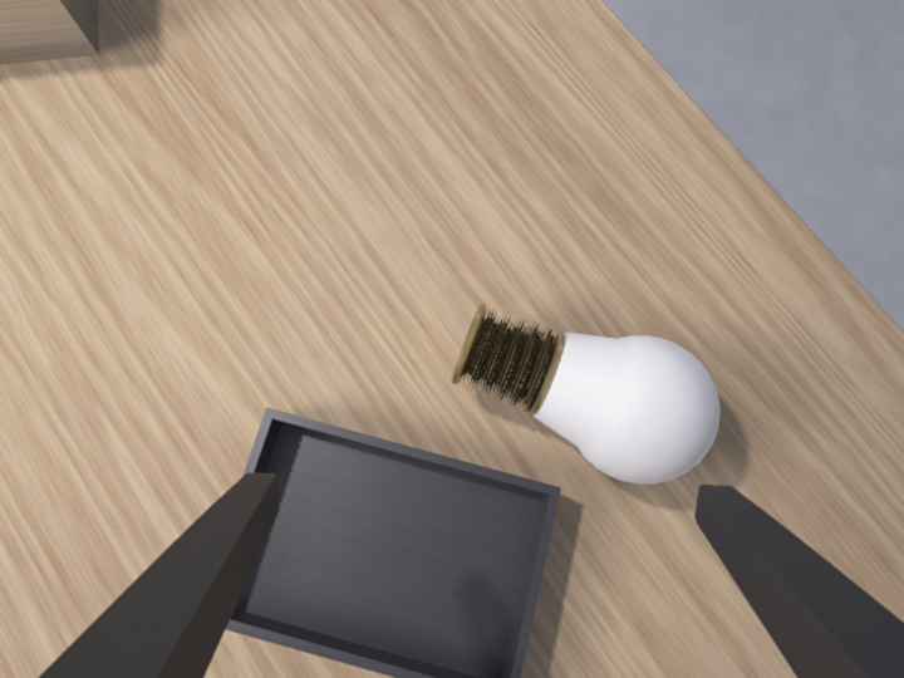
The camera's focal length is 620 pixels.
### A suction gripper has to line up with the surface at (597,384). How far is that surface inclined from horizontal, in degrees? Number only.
16

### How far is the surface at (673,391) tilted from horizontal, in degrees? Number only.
6

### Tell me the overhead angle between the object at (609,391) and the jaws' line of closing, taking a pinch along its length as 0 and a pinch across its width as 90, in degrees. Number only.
19

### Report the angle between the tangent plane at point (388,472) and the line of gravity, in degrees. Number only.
90

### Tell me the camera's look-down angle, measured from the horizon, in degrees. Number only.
75

